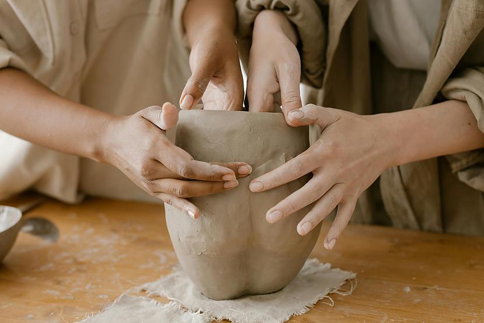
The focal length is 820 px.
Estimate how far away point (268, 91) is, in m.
1.012
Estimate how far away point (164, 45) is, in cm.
141.0
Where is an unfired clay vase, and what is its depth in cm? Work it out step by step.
Position in the image: (239, 210)
Edge pixels: (240, 112), (240, 294)
Size in the image = 294 - 112 = 182 px
True size: about 21.5 cm
Distance from the camera = focal length * true size / size in the image = 820 * 21.5 / 182 = 96.9 cm
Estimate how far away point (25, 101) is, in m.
1.098
